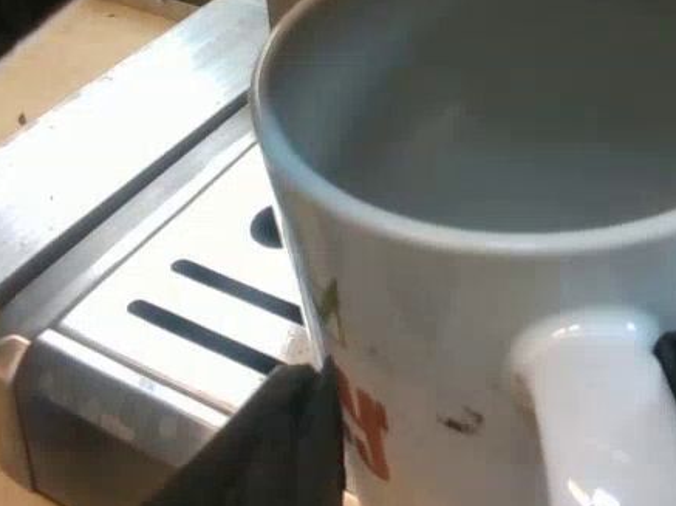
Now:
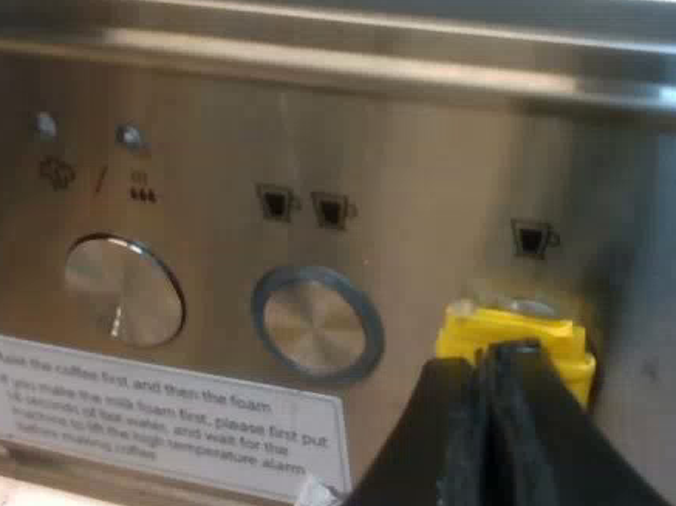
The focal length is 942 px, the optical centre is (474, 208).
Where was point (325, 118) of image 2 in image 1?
out of view
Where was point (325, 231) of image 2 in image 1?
out of view
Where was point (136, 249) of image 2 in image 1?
out of view
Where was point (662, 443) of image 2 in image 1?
out of view
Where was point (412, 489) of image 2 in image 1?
on the gripper
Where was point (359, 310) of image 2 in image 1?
out of view
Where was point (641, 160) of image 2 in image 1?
out of view
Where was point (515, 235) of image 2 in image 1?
out of view
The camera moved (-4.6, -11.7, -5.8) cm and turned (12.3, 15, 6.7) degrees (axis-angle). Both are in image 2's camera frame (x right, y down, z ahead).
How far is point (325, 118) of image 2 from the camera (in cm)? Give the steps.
Match in image 1: out of view, so can't triangulate
Depth ≈ 12.2 cm
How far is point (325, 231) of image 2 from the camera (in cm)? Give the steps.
Match in image 1: out of view, so can't triangulate
Depth ≈ 13.3 cm
